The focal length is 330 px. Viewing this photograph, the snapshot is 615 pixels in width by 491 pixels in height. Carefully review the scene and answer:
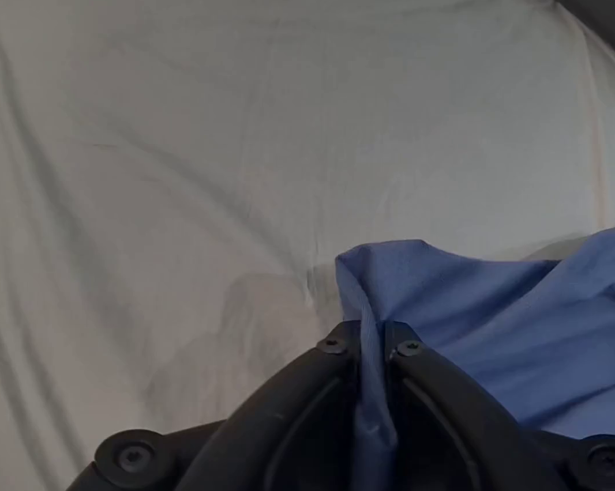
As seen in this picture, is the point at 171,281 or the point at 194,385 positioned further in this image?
the point at 171,281

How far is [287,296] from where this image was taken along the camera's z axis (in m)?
0.222

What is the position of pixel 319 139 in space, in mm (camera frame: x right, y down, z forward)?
(9, -94, 282)

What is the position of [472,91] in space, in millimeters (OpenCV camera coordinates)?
(201, -187, 336)

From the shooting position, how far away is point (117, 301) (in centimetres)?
20.9

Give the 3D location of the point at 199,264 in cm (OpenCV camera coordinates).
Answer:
(-7.5, 1.5, 22.6)

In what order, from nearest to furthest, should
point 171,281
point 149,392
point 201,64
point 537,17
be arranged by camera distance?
point 149,392 < point 171,281 < point 201,64 < point 537,17

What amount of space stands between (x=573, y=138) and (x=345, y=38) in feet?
1.111

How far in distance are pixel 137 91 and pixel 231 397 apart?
297mm

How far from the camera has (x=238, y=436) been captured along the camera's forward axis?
0.062m

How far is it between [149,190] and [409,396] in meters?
0.242

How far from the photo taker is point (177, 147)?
0.267 meters

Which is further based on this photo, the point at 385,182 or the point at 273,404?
the point at 385,182

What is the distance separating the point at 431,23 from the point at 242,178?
1.360 ft

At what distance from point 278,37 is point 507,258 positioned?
14.18 inches

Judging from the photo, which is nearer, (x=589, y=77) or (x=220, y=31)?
(x=220, y=31)

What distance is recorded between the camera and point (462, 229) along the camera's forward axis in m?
0.251

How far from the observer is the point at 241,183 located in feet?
0.842

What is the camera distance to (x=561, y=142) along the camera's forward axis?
0.310 metres

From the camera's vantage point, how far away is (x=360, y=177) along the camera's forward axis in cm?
26.7

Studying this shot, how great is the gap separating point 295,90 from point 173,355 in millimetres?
262

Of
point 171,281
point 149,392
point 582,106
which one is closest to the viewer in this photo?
point 149,392

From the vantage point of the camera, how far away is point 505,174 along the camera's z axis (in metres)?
0.281
